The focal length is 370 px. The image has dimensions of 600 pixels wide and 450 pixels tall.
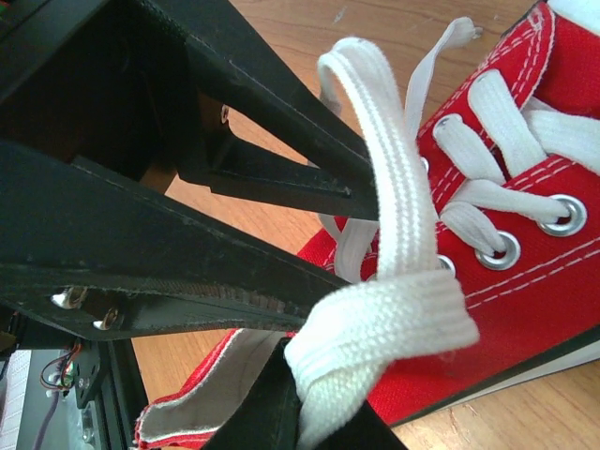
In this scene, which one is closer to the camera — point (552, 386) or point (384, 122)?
point (384, 122)

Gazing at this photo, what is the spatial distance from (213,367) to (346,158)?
0.105 meters

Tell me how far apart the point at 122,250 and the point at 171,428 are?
115 millimetres

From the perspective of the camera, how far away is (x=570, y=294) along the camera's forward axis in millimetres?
87

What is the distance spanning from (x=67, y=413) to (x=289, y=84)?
50.0 cm

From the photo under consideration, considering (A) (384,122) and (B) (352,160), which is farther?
(B) (352,160)

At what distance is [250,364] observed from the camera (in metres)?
0.147

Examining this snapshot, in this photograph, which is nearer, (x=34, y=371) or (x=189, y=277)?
(x=189, y=277)

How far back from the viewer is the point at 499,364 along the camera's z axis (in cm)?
9.9

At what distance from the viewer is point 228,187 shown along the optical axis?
12.2cm

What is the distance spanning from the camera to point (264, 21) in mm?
299

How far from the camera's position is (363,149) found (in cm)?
8.9

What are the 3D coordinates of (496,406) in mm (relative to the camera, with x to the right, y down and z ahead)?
(68, 63, 126)

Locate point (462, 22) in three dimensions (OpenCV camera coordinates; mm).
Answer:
(72, -90, 162)

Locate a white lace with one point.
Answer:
(456,34)

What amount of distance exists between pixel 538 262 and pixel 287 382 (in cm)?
6.6

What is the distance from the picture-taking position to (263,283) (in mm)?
68

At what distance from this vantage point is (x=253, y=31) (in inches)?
3.34
